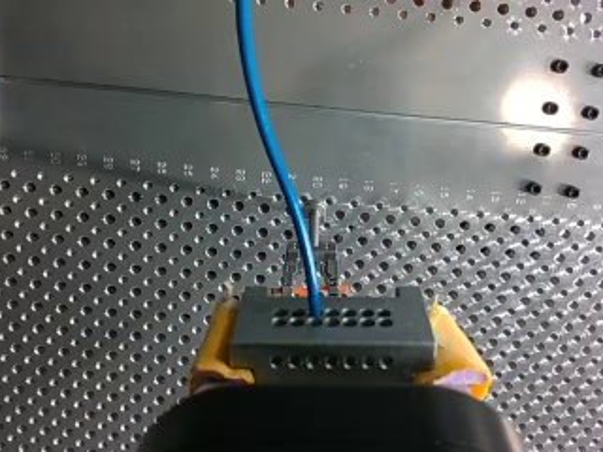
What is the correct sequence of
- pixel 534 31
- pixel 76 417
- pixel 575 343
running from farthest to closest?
pixel 76 417
pixel 575 343
pixel 534 31

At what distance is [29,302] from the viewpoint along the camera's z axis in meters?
0.474

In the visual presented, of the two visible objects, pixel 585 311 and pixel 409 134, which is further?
pixel 585 311

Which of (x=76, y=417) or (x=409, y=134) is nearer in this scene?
(x=409, y=134)

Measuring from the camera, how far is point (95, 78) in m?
0.423

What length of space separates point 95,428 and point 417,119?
382 mm

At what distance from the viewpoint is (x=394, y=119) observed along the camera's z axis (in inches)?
16.75

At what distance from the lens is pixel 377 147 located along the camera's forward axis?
432 mm

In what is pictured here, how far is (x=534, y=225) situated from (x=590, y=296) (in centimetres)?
8.2

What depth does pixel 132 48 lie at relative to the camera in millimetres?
417

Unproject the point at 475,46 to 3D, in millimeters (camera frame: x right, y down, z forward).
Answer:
(126, -130, 409)

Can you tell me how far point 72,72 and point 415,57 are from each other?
0.249 meters

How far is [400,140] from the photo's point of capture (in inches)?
16.91

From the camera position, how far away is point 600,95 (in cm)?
41.6

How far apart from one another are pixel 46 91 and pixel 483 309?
37.9 cm

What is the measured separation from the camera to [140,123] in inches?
17.00

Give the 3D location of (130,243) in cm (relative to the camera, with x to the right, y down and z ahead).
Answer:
(-13.6, 1.4, 45.8)

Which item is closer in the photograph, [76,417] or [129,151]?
[129,151]

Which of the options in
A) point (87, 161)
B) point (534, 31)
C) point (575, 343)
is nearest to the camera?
point (534, 31)

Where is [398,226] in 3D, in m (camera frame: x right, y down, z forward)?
(0.077, 0.001, 0.449)

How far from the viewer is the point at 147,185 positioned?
0.447 metres

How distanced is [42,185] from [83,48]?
109mm

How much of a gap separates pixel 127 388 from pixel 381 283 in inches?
9.42
